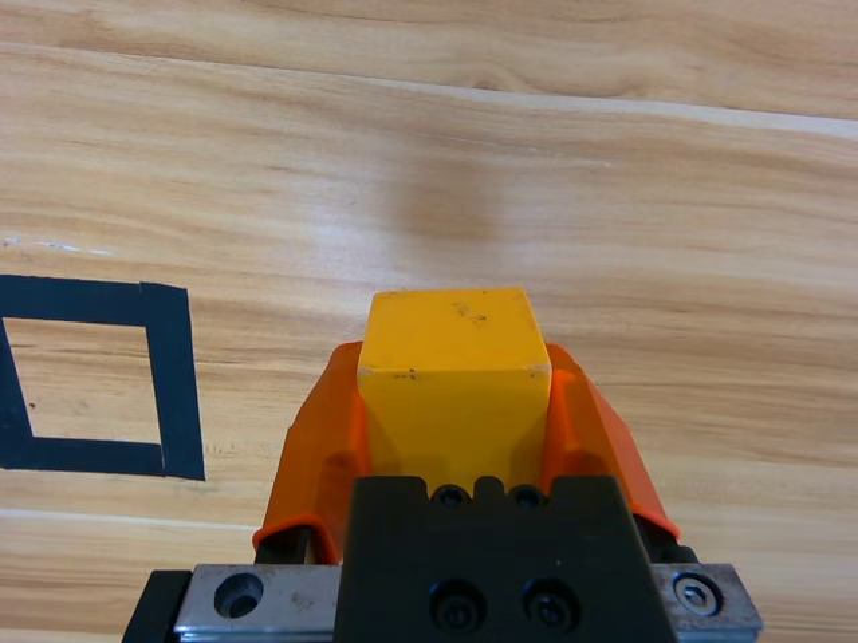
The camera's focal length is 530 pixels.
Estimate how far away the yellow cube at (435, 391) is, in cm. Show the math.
Physical span ≈ 4.0 cm
Edge pixels: (361, 393), (549, 388)
Span in pixels = √((549 − 361)² + (393 − 388)²) = 188 px
Distance from the camera = focal length × physical span ÷ span in pixels = 530 × 4.0 ÷ 188 = 11.3 cm
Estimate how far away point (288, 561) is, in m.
0.085
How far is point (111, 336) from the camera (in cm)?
23.1
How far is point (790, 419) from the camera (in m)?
0.249
